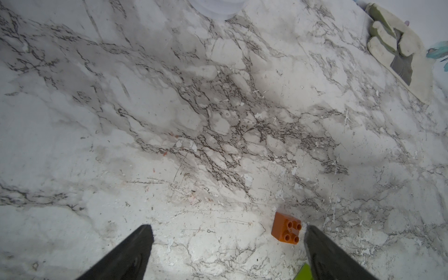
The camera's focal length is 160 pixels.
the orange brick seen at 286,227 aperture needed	36 millimeters.
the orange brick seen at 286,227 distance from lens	215 millimeters.
